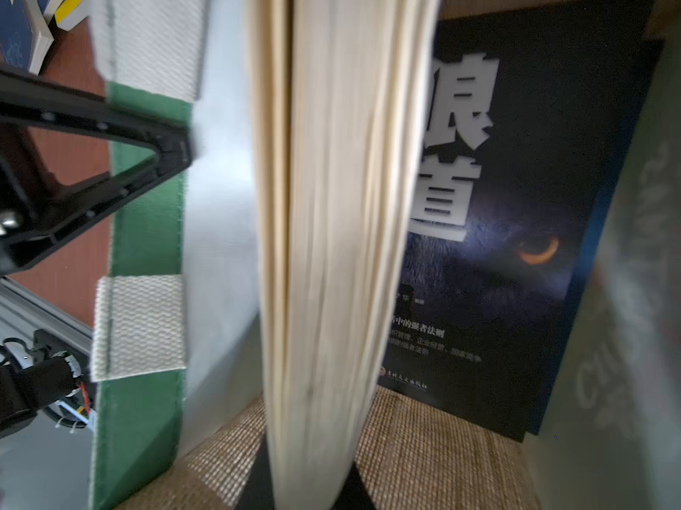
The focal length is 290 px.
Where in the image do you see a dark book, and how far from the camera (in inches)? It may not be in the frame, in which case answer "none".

(507, 220), 6.5 inches

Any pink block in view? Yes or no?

No

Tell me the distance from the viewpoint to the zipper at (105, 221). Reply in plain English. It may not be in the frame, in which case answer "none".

none

